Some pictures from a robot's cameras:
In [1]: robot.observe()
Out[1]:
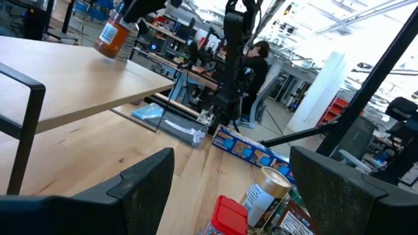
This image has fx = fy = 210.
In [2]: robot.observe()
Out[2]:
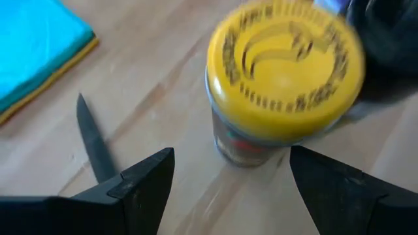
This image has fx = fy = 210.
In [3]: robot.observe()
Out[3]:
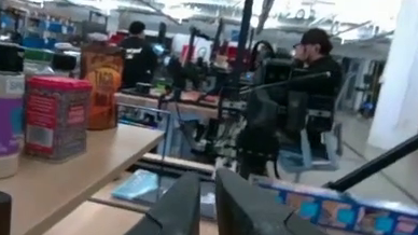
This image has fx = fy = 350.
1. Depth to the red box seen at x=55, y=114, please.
Approximately 0.33 metres.
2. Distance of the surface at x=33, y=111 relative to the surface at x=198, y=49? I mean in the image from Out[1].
Approximately 2.43 metres.
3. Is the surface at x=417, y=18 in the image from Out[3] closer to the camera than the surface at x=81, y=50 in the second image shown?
No.
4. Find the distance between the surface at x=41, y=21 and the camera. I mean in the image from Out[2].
Approximately 0.19 metres.
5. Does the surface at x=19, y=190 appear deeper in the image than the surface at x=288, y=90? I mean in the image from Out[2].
Yes.
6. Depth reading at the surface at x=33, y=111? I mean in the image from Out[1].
Approximately 0.15 metres.
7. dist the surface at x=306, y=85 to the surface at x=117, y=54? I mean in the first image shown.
Approximately 4.61 metres.
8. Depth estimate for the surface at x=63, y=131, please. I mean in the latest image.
Approximately 0.34 metres.
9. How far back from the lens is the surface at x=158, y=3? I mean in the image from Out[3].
Approximately 4.89 metres.
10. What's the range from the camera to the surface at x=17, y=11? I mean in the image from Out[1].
Approximately 2.82 metres.
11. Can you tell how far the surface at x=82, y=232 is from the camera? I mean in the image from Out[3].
Approximately 0.49 metres.
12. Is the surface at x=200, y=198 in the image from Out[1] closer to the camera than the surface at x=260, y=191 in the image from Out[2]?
No.
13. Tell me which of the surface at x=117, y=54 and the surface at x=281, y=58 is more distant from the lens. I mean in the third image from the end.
The surface at x=281, y=58.
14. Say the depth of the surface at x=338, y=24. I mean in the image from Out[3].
Approximately 4.96 metres.
